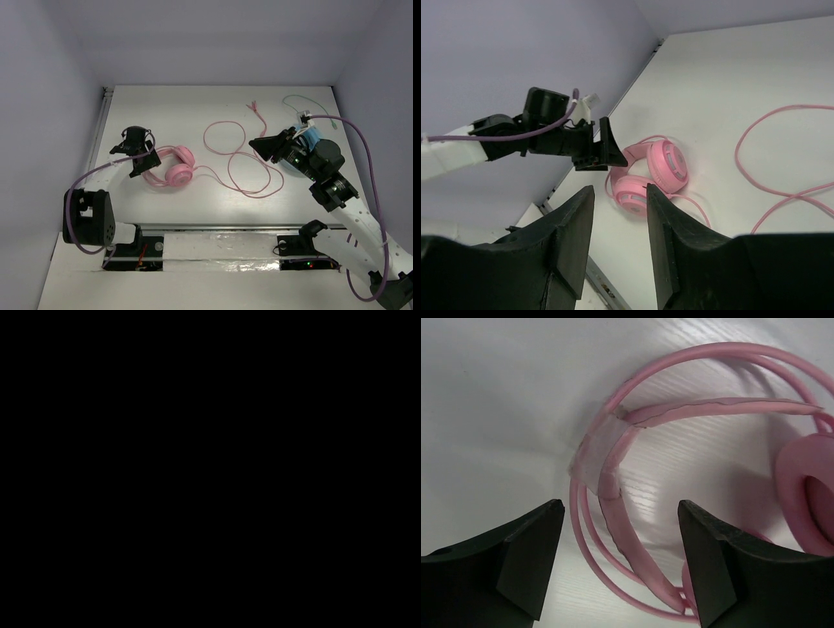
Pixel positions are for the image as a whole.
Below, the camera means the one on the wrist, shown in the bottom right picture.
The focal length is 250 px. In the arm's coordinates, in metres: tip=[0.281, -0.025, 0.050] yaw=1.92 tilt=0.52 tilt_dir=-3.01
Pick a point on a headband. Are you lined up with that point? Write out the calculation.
Headband: at (615, 486)
Where the gripper would land: (619, 504)
Offset right in the picture ≈ -0.002 m
Offset up in the picture ≈ 0.015 m
Picture right, in the arm's axes = (cos(yaw), sin(yaw)) = (cos(1.92), sin(1.92)) = (-0.342, 0.940)
Picture up, in the arm's axes = (-sin(yaw), cos(yaw)) = (-0.940, -0.342)
Move = offset right × picture right + offset up × picture up = -0.002 × (-0.342, 0.940) + 0.015 × (-0.940, -0.342) = (-0.013, -0.007) m
Target = tip + move = (0.281, -0.025) + (-0.013, -0.007) = (0.268, -0.032) m
Distance to move = √((-0.013)² + (-0.007)²) = 0.015 m
Lined up (within 0.02 m)? 0.015 < 0.02, so yes
